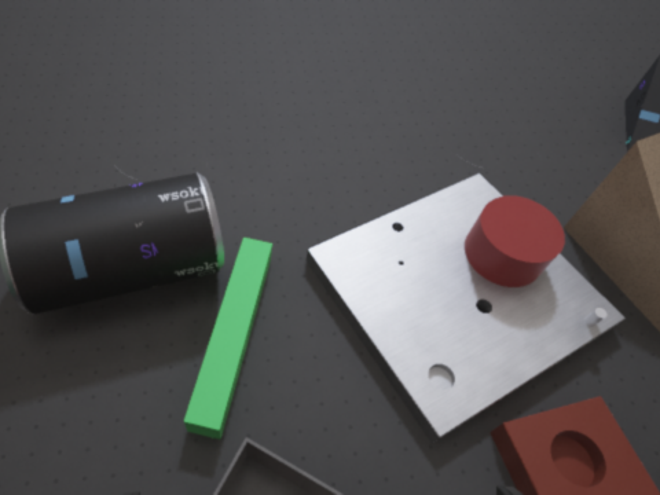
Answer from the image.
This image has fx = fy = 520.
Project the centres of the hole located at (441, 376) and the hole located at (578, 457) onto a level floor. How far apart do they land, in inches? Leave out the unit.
3.1
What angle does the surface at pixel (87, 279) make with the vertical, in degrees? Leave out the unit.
20
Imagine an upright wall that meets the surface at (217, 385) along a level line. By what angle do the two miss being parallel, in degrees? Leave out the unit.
90
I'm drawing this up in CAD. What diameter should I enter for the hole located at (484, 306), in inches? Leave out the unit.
0.4
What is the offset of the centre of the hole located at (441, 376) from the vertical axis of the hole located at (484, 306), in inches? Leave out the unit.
2.4
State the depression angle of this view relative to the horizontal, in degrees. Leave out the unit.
54
